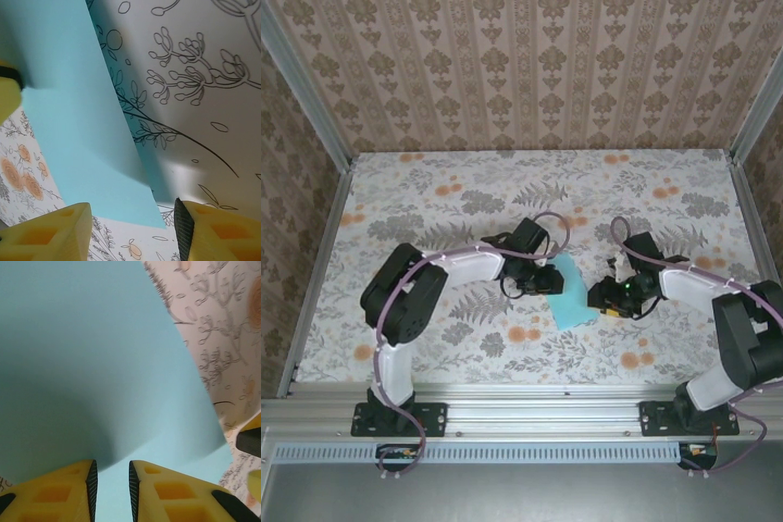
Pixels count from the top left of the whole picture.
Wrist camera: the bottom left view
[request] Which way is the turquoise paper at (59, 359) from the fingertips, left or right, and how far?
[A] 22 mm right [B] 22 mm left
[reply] B
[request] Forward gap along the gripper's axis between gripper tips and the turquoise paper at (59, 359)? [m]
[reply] 0.011 m
